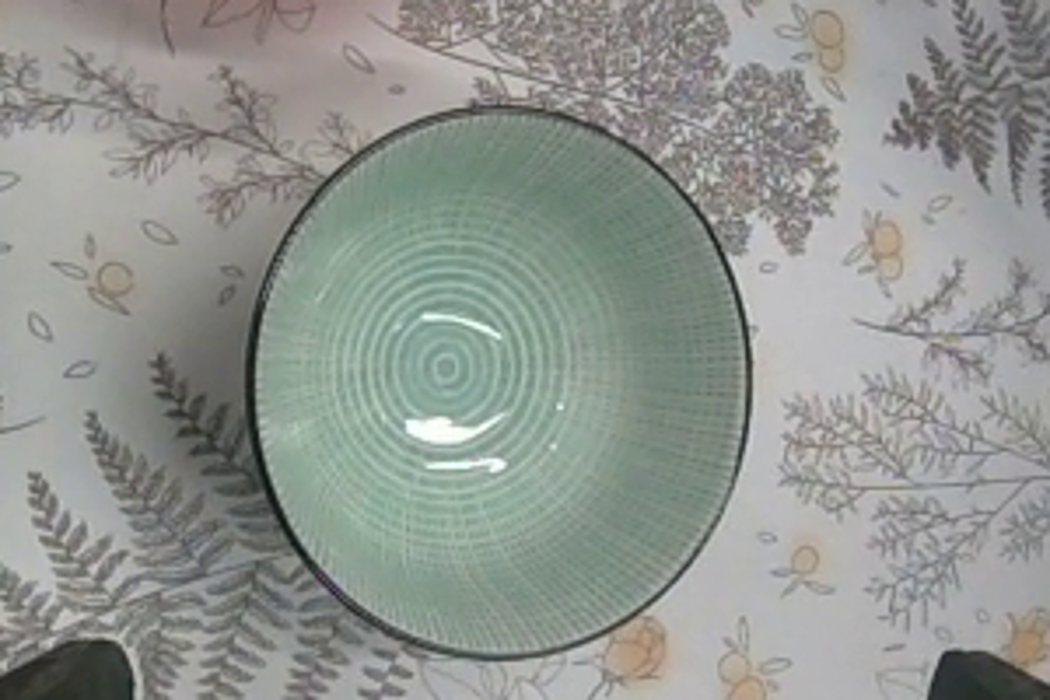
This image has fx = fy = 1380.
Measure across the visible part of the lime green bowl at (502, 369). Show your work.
Physical size ≈ 11.3 cm
Edges: (500, 110), (500, 656)
Apparent size = 656 − 110 = 546 px
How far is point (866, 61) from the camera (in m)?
0.379
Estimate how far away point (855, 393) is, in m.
0.387
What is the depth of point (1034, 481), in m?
0.419
